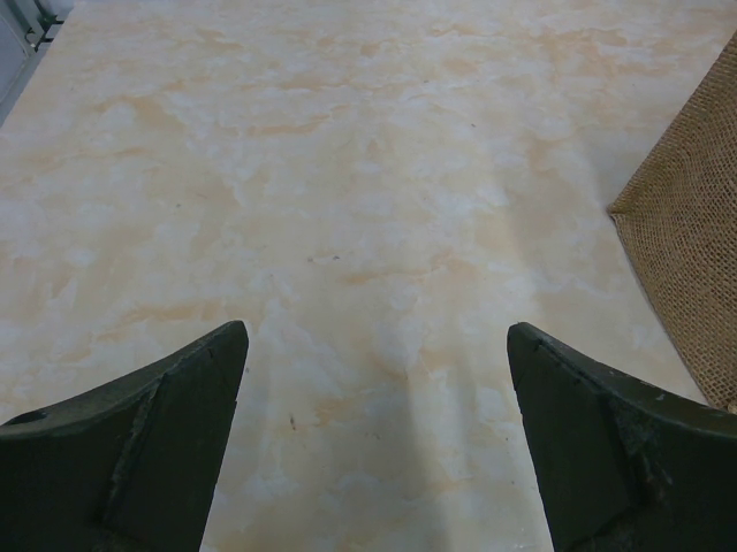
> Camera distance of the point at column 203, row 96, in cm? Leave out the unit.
32.7
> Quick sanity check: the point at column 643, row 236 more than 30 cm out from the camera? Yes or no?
No.
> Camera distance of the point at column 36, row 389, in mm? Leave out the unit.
207
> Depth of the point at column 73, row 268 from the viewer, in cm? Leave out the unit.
24.5
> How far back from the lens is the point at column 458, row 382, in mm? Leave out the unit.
209
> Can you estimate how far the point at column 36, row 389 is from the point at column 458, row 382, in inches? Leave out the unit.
7.8
